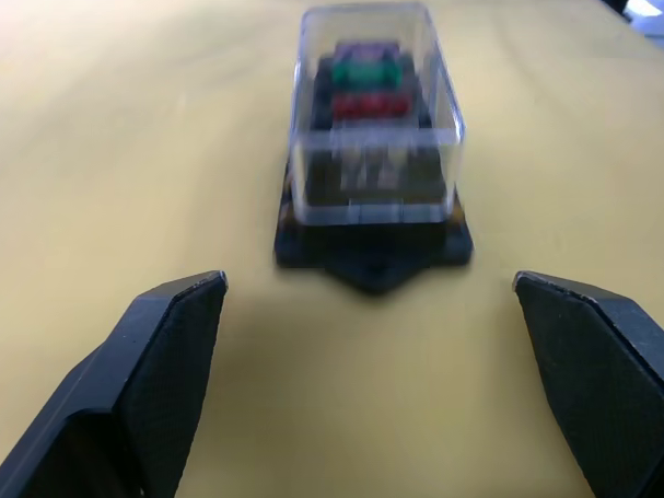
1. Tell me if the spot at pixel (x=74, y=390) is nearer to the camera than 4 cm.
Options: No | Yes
No
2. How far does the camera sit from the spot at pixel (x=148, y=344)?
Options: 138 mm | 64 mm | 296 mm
64 mm
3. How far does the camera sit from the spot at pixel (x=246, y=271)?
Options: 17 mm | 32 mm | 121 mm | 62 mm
121 mm
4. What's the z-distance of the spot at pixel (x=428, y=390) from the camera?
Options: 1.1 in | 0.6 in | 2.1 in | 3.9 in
3.9 in
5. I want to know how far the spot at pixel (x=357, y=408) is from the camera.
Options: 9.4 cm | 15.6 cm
9.4 cm
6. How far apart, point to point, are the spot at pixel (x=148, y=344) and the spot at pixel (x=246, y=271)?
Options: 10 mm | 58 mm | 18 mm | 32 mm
58 mm
